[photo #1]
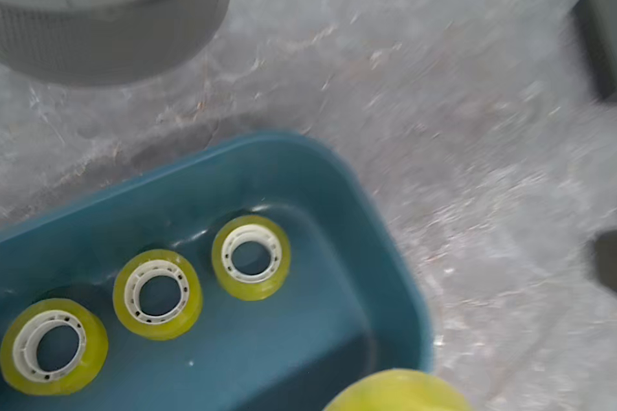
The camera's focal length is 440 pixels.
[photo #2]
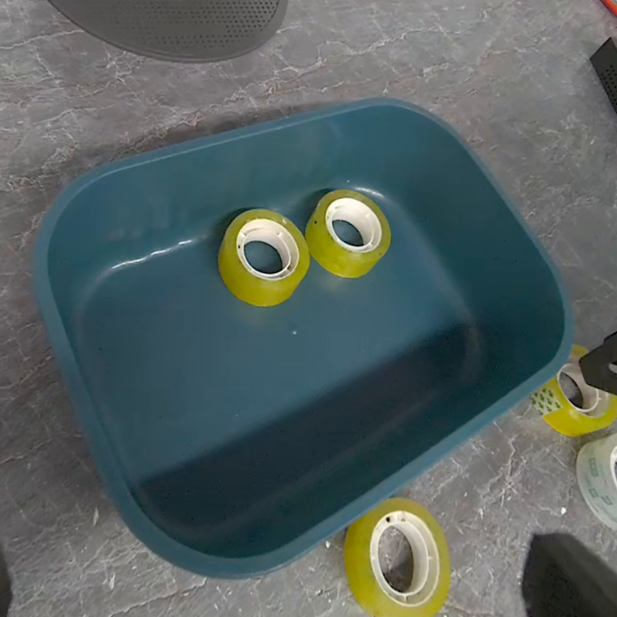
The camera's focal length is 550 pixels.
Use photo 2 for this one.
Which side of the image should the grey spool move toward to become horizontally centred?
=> right
